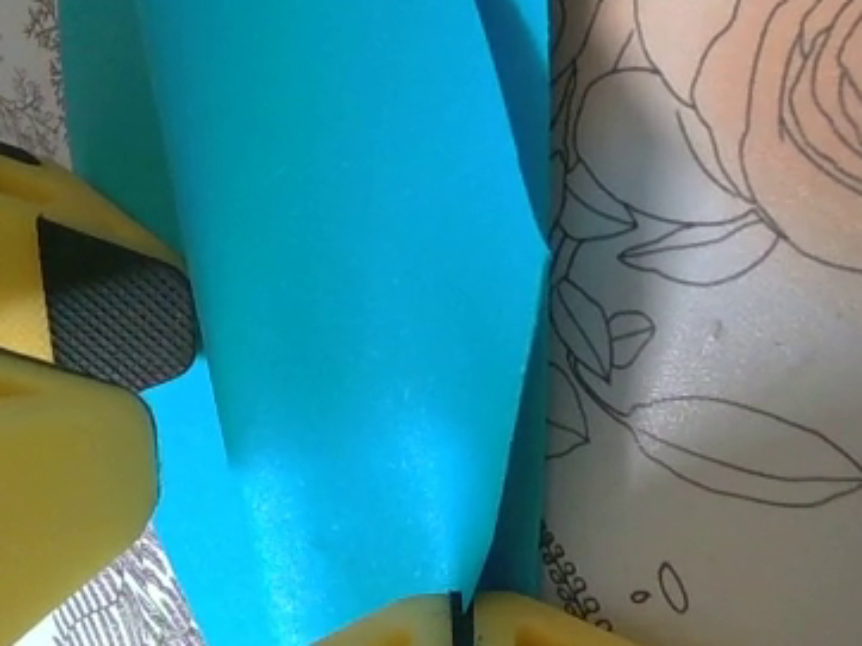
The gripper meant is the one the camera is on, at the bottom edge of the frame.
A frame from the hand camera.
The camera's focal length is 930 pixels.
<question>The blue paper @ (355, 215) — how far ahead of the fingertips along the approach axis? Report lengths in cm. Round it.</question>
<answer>Approximately 2 centimeters.</answer>
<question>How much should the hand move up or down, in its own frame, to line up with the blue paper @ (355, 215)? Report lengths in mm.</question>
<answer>Go 39 millimeters up.</answer>
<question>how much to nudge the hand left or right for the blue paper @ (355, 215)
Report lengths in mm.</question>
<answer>Estimate: 10 millimeters to the left.</answer>
